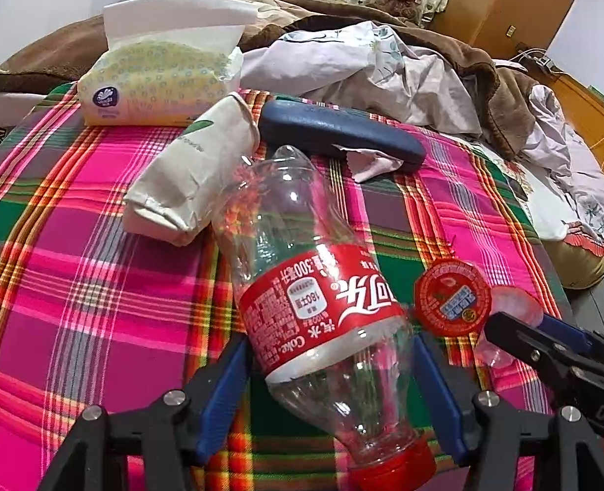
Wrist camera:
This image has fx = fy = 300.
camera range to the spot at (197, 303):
14 centimetres
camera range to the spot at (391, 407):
9 centimetres
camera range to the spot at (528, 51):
116 centimetres
